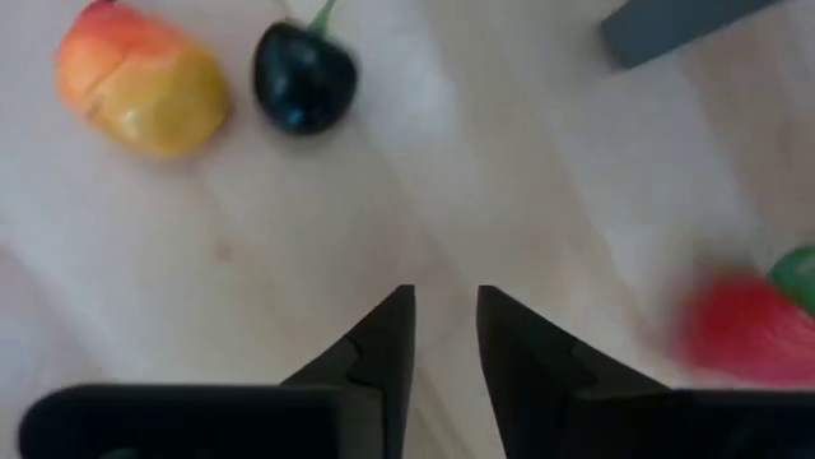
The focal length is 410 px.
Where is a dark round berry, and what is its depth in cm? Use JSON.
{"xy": [303, 78], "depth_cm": 9.3}
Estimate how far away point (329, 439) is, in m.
0.04
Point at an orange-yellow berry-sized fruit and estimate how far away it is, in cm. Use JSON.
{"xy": [141, 78], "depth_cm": 8.3}
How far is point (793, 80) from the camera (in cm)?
12.3
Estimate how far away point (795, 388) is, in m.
0.12
